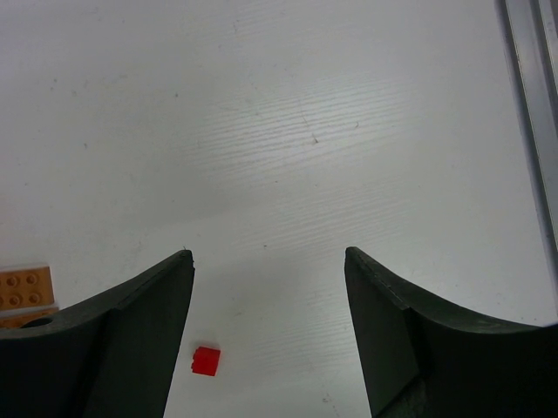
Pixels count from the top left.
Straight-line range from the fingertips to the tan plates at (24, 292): 9.9in.
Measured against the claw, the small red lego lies left.
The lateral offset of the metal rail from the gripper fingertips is 8.9in right.
